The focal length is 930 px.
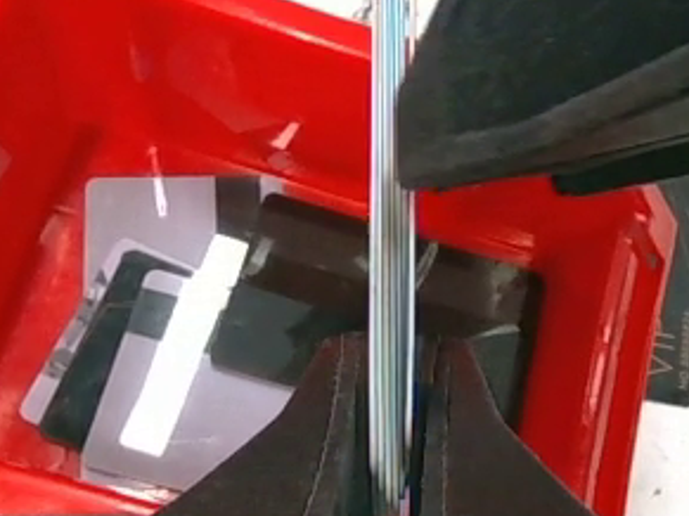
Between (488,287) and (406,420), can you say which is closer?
(406,420)

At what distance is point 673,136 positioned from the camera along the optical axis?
0.288 ft

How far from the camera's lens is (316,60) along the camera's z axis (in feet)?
0.684

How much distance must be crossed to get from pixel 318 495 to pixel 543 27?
0.162 feet

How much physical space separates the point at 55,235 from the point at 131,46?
64 millimetres

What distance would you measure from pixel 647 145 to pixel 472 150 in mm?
18

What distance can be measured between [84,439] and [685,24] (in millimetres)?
203

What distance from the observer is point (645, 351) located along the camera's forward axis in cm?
23.2

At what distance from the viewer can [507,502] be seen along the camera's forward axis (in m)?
0.081

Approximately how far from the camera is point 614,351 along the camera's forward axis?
22.6 cm

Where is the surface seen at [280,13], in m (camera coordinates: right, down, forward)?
(-0.014, -0.054, 0.205)

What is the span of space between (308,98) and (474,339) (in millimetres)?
84

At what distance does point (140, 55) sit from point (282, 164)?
0.053 meters

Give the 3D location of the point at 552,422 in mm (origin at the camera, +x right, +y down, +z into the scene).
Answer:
(54, 42, 235)

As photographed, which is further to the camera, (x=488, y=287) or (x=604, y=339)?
(x=488, y=287)

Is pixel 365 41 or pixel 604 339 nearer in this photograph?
pixel 365 41

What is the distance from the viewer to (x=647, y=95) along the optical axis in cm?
7.5

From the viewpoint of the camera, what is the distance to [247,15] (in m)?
0.203

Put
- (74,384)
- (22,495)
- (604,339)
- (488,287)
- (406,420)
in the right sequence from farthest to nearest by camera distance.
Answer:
(488,287) → (74,384) → (604,339) → (22,495) → (406,420)

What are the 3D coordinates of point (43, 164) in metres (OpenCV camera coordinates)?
(-0.077, -0.024, 0.248)

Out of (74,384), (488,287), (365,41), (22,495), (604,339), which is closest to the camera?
(22,495)

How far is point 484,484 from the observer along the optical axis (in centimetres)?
8.6

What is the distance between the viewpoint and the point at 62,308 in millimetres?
255
